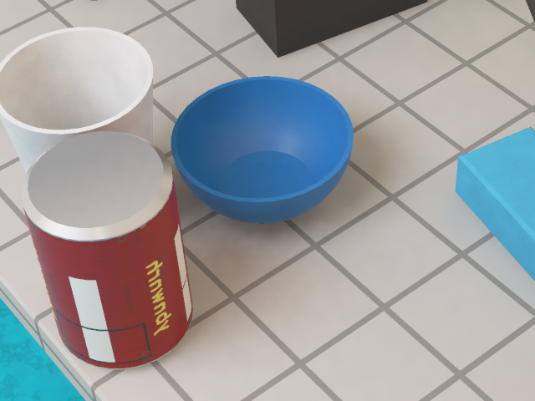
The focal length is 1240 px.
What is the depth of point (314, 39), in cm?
83.1
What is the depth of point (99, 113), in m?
0.73
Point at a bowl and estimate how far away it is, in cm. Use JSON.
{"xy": [262, 148], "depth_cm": 76.1}
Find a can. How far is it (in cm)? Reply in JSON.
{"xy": [109, 247], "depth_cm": 58.5}
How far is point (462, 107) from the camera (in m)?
0.79
